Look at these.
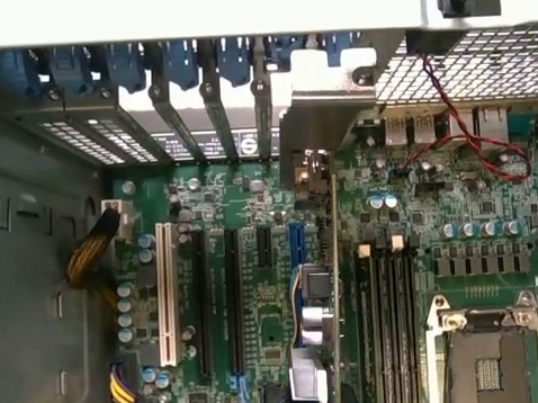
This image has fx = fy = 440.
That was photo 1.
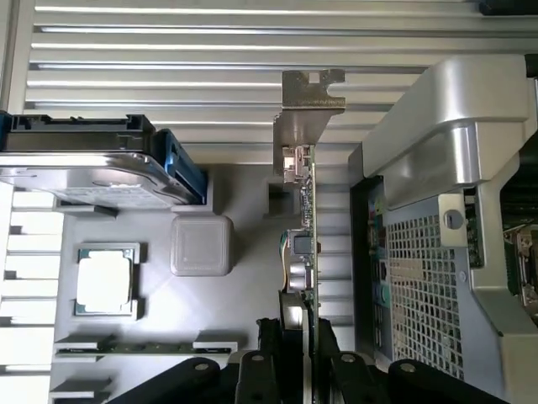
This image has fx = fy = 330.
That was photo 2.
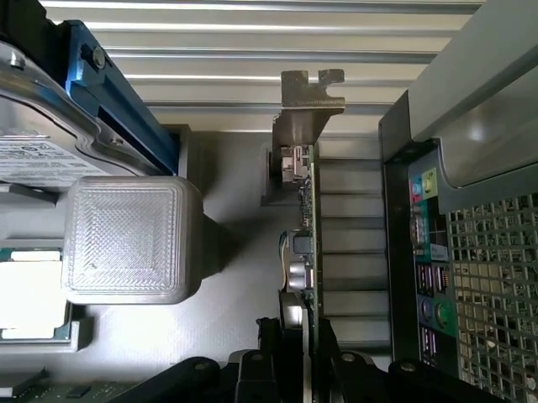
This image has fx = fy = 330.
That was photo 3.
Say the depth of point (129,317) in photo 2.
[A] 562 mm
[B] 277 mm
[B]
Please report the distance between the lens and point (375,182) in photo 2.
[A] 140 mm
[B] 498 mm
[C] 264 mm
[C]
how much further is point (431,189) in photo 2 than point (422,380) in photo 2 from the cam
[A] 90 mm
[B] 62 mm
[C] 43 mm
[A]
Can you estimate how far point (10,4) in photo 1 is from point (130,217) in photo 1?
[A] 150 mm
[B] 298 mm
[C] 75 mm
[A]
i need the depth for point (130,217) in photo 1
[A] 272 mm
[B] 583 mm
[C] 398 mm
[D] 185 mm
[A]
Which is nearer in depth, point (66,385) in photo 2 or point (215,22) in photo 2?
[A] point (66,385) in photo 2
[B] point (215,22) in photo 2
[A]
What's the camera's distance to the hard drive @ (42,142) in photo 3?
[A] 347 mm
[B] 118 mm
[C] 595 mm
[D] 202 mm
[B]
